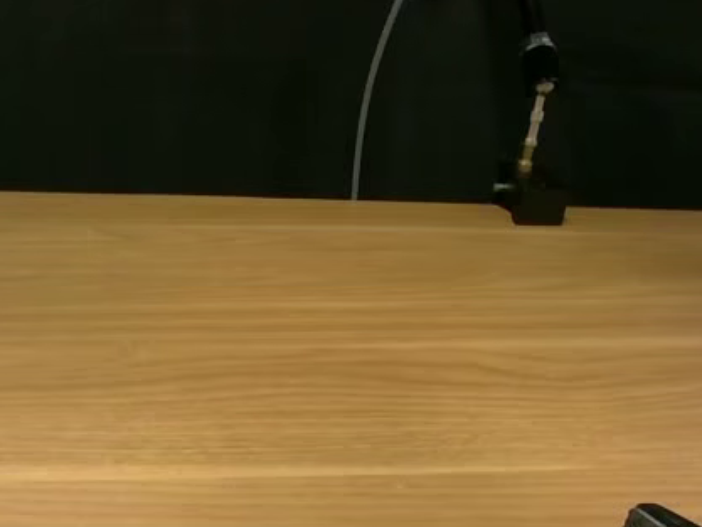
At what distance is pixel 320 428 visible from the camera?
13.13 inches

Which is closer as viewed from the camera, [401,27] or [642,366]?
[642,366]

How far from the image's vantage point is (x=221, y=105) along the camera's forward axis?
0.633m

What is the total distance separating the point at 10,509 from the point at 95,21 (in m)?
0.460

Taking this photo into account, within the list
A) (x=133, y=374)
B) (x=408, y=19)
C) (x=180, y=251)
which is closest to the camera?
(x=133, y=374)

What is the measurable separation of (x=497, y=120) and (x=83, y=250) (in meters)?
0.424

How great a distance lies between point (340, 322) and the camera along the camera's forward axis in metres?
0.429

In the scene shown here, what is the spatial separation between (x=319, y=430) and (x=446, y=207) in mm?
344

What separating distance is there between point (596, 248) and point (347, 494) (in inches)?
14.60

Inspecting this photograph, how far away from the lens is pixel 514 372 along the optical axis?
39.7 cm

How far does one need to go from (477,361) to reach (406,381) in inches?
2.05

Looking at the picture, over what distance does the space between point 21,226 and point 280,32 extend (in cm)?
28.9

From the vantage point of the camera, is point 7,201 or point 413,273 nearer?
point 413,273

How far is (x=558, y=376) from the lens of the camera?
39.9cm

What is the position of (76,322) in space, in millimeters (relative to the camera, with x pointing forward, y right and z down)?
(398, -172, 37)

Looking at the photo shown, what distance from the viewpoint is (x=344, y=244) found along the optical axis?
1.758 feet

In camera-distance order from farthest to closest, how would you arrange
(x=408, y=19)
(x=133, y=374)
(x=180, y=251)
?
(x=408, y=19) → (x=180, y=251) → (x=133, y=374)

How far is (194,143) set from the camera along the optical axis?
0.643 meters

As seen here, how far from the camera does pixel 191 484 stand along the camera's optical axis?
0.290 metres

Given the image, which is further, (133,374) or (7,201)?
(7,201)

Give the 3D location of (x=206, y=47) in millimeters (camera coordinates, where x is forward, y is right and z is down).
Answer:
(610, -134, -198)

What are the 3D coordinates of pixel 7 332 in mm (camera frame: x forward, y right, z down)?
(381, -208, 41)

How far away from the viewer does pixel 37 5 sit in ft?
1.864
